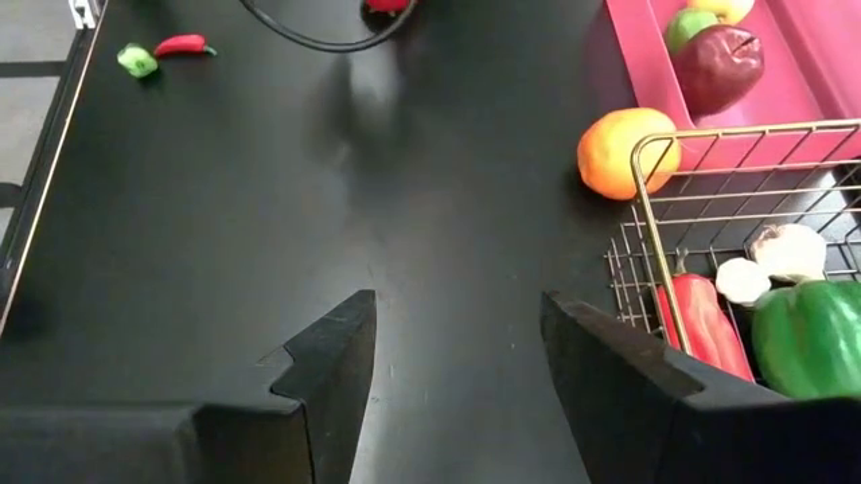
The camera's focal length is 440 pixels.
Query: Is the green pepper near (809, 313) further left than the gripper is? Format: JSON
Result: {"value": false}
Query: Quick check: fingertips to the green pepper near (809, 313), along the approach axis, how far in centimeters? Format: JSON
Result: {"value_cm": 14.7}
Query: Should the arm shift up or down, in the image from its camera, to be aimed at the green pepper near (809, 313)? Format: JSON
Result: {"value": "down"}
